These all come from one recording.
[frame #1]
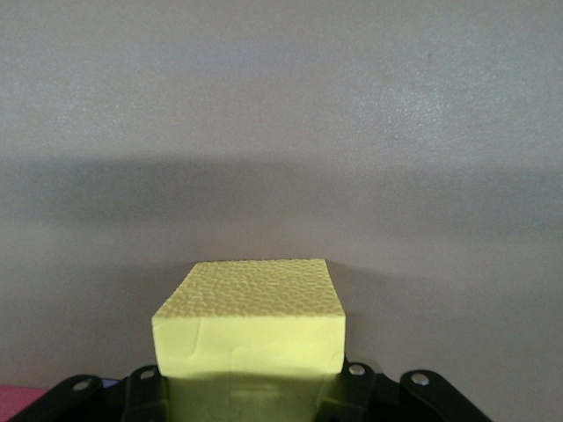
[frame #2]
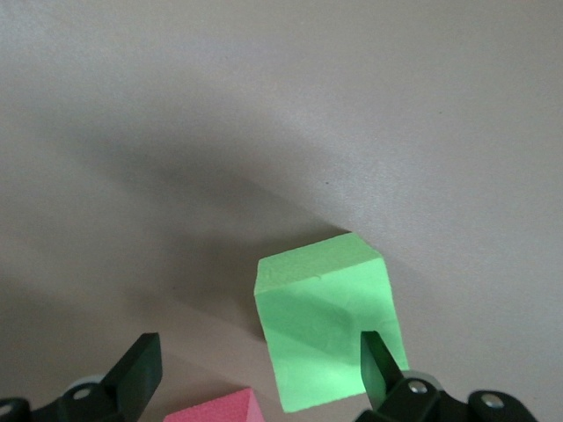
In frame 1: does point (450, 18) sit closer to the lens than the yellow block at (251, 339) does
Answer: no
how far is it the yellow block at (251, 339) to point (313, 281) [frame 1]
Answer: ~0.039 m
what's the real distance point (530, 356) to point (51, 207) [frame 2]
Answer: ~0.310 m
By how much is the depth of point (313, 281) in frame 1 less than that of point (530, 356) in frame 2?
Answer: 0.078 m
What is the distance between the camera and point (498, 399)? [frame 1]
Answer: ~0.171 m
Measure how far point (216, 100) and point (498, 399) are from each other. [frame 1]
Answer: ~0.200 m
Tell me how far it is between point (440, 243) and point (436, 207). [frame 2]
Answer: ~0.022 m
